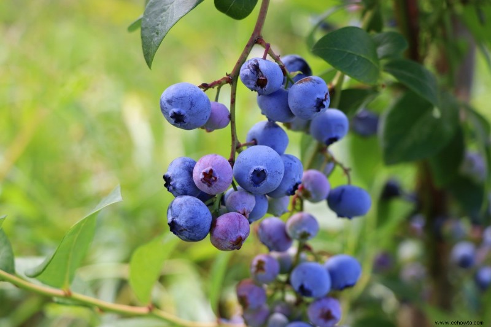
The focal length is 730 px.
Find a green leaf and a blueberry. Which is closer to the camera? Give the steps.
Green leaf: at (71, 248), depth ≈ 26.7 cm
Blueberry: at (258, 169), depth ≈ 21.6 cm
Depths: 21.6 < 26.7
Closer to the camera: blueberry
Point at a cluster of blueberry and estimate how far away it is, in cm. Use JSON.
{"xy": [293, 278], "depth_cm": 27.0}
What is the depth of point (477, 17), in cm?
32.6
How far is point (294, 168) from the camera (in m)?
0.232
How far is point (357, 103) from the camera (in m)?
0.293
